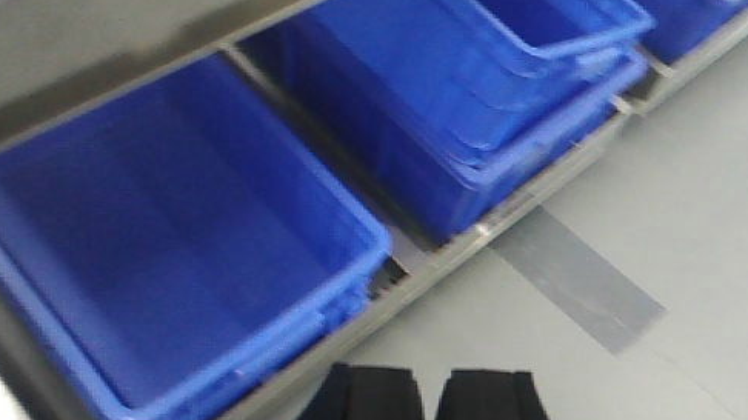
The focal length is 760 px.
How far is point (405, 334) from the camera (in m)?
1.342
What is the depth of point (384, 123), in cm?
100.2
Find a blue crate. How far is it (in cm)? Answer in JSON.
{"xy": [171, 242], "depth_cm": 94.2}
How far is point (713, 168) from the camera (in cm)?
152.6
